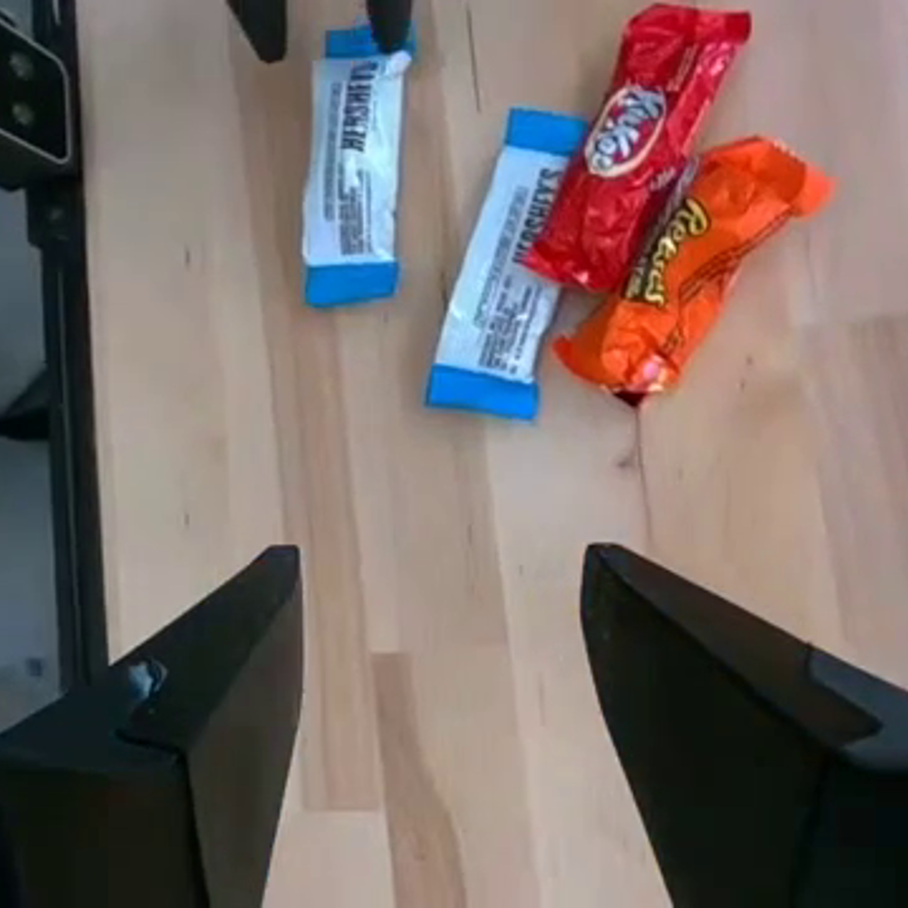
The camera's distance to the orange candy packet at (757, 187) comes out to 0.215 m.
The left/right displacement of the red-wrapped candy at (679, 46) relative to the tool tip is 0.072 m to the right.
To line the gripper up with the orange candy packet, it needs to move 0.087 m to the right.
The gripper, to aim squarely at the orange candy packet, must move in the image up.
In the pointing direction, the distance still to close between the jaws and the red-wrapped candy is 0.162 m.
In the gripper's camera frame, the direction toward the red-wrapped candy is up.
